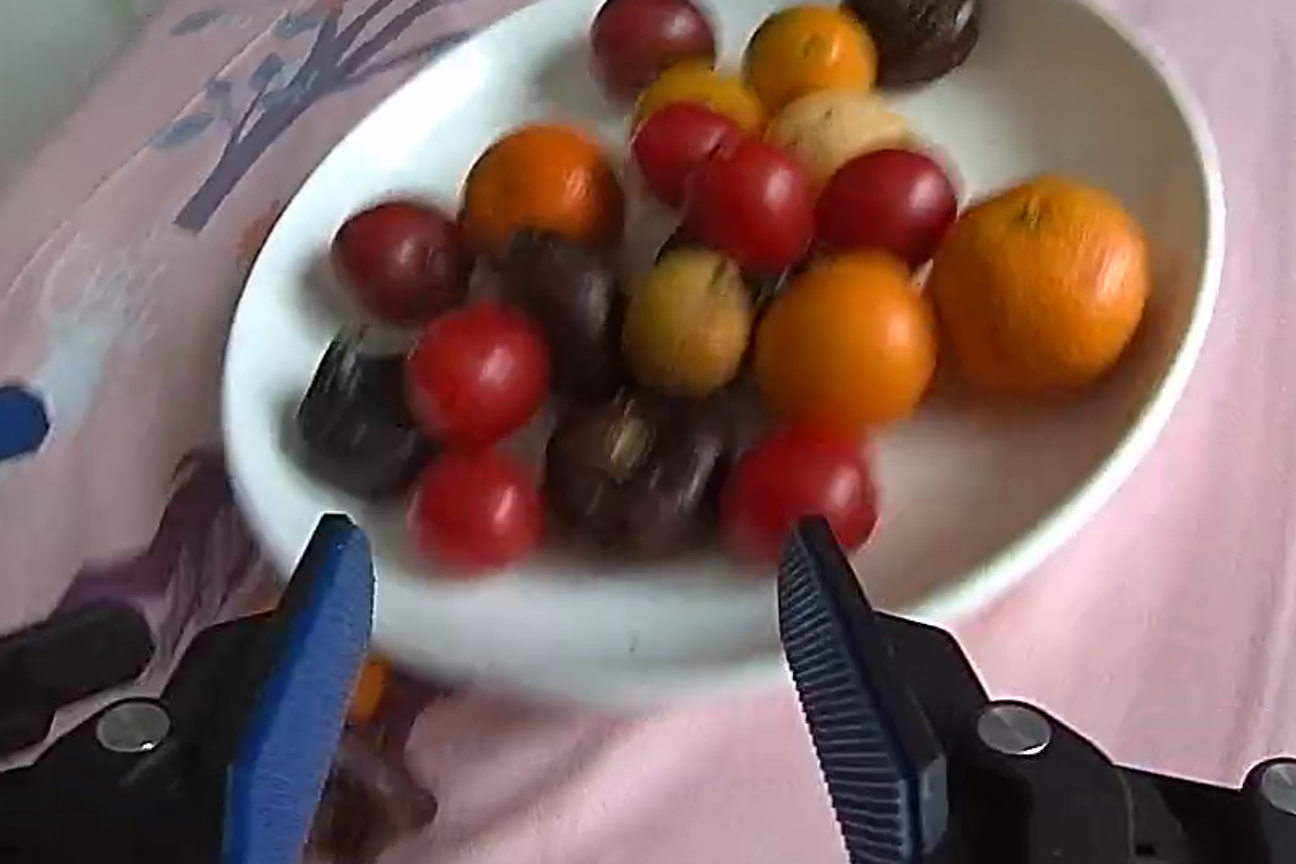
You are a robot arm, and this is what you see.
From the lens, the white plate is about 9.6 inches away.
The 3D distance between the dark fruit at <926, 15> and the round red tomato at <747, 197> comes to 4.1 inches.
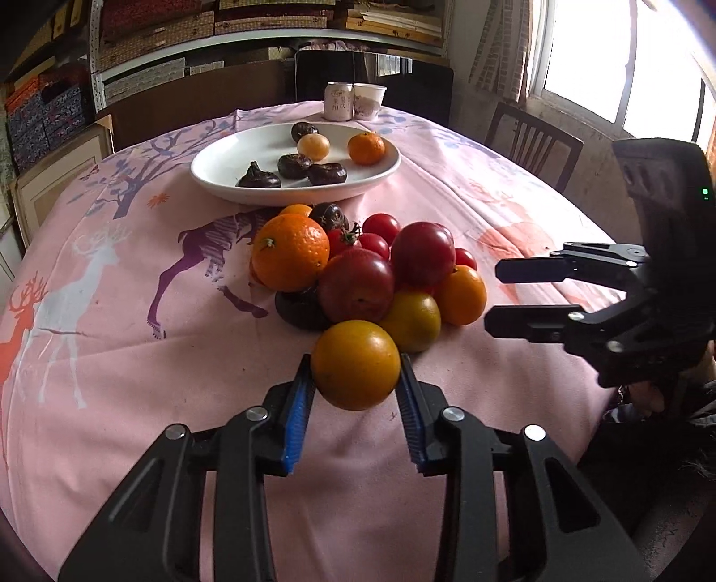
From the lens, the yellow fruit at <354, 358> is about 3.8 inches away.
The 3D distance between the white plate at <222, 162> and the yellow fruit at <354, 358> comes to 13.1 inches.
